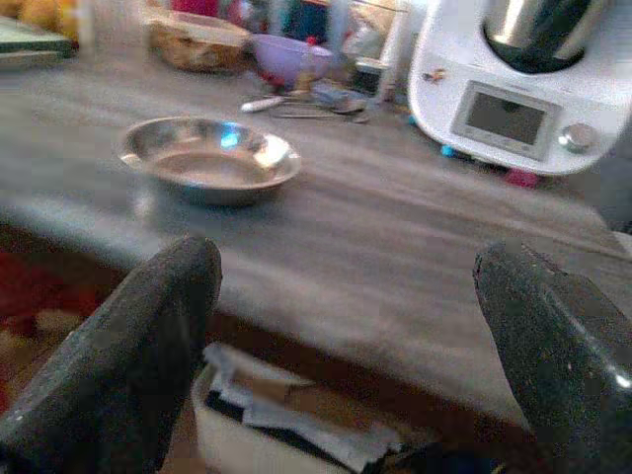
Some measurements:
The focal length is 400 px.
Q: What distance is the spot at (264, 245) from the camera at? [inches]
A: Approximately 10.0 in
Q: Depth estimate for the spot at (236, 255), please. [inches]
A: Approximately 9.5 in
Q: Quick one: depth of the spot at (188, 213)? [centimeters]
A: Approximately 26.8 cm
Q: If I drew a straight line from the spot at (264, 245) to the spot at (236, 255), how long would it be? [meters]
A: Approximately 0.021 m
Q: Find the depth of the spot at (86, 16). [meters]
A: Approximately 0.518 m
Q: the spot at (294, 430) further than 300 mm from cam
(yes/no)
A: Yes
